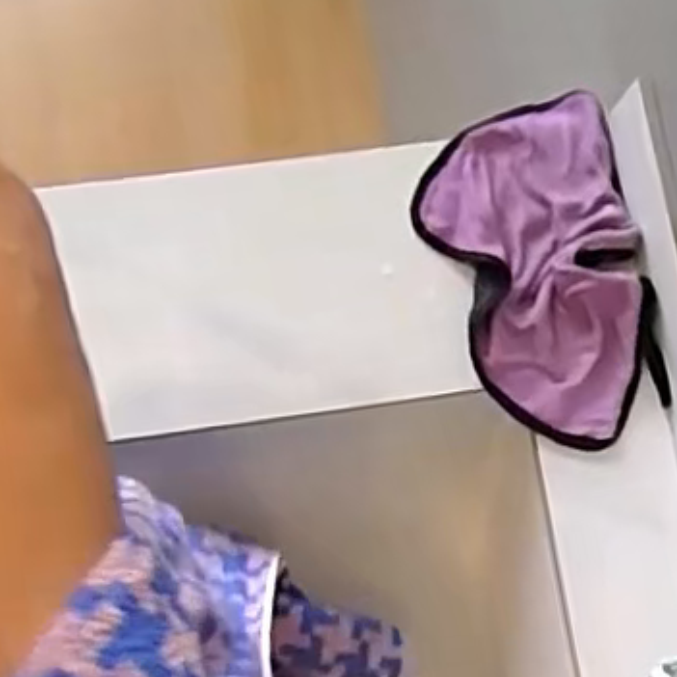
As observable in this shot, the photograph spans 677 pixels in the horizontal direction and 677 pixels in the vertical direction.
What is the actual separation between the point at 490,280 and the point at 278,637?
282mm

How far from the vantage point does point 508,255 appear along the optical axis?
2.402 feet

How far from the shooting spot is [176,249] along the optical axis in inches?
29.04

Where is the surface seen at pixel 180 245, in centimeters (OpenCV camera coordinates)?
(-10.8, -6.2, 73.9)

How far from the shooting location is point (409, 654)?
2.555 feet

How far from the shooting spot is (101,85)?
6.616 feet

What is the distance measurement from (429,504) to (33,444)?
1.490 ft

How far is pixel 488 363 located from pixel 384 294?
0.289ft

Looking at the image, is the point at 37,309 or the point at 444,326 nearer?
the point at 37,309

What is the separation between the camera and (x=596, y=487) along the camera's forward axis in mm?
716

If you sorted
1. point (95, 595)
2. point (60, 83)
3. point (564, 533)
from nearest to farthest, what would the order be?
point (95, 595), point (564, 533), point (60, 83)

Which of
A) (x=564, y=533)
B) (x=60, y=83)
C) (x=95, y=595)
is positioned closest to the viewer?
(x=95, y=595)

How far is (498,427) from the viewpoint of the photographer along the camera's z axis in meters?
0.733

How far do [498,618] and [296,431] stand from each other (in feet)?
0.680

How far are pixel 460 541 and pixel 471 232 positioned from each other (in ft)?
0.716

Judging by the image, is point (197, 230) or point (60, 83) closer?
point (197, 230)

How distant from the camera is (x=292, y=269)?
746 mm

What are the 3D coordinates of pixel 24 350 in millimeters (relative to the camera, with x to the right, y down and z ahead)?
(-104, 4, 356)

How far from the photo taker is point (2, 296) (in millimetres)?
364

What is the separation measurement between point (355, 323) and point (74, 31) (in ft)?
4.447

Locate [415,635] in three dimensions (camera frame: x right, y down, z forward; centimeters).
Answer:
(5.7, 21.8, 77.8)

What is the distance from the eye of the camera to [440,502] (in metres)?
0.756
